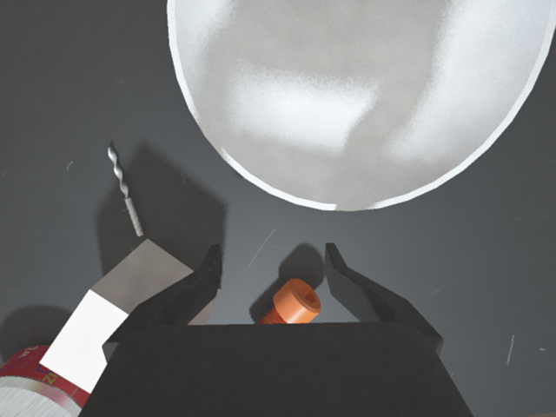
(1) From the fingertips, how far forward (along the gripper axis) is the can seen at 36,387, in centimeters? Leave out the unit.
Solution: 0.6
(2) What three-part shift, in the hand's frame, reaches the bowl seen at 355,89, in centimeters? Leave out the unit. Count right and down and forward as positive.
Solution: (+4.1, -7.3, +3.5)
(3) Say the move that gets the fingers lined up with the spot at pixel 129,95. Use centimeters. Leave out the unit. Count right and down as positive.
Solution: (-7.5, -7.0)
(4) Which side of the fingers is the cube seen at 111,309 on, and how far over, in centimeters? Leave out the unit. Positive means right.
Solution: -7.3
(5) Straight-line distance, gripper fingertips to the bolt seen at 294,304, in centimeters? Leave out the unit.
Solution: 3.8
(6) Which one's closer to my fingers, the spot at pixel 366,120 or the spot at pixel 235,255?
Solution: spot at pixel 235,255
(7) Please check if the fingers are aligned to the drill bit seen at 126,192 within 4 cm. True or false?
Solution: False
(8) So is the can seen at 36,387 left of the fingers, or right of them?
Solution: left
